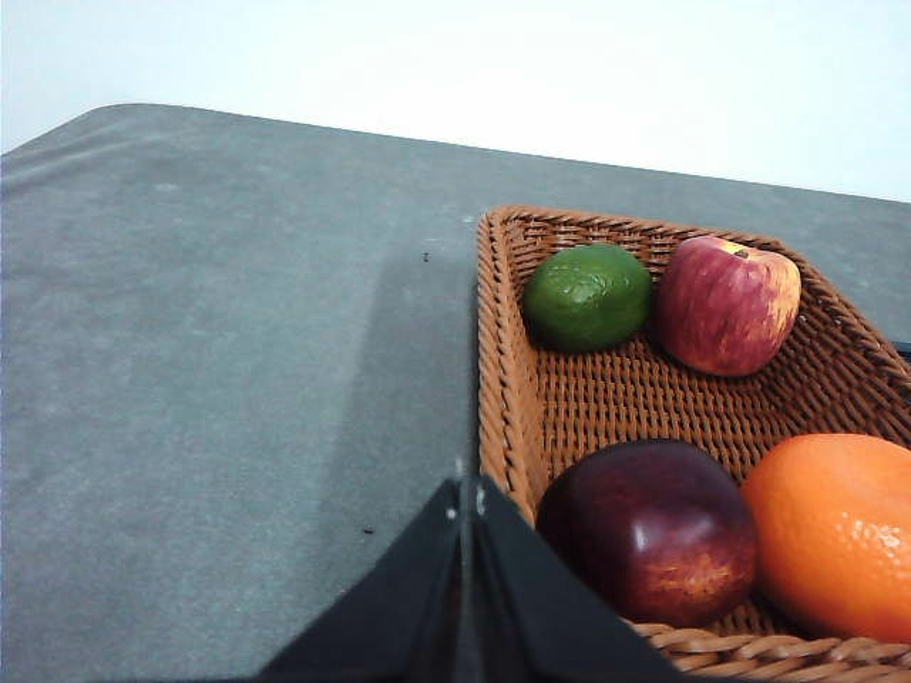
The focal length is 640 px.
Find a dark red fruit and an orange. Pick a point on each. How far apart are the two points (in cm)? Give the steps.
Dark red fruit: pixel (651, 531), depth ≈ 19.0 cm
Orange: pixel (833, 534), depth ≈ 20.4 cm
Offset across the image ≈ 6.1 cm
Depth offset = 20.4 - 19.0 = 1.4 cm
Straight-line distance = √(offset across the image² + depth offset²) = √(6.1² + 1.4²) = 6.3 cm
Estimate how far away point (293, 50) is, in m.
0.657
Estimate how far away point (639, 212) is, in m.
0.604
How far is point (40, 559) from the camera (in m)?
0.228
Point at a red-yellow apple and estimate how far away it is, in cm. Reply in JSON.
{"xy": [726, 302], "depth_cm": 32.5}
